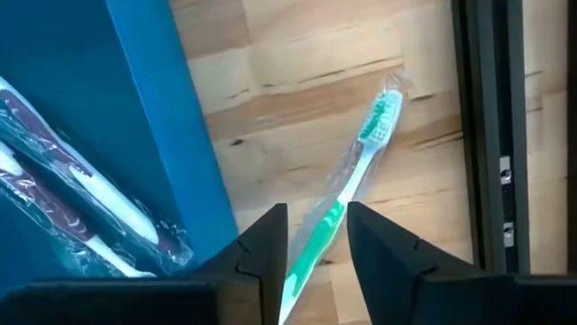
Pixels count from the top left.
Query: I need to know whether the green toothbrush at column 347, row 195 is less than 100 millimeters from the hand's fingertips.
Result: Yes.
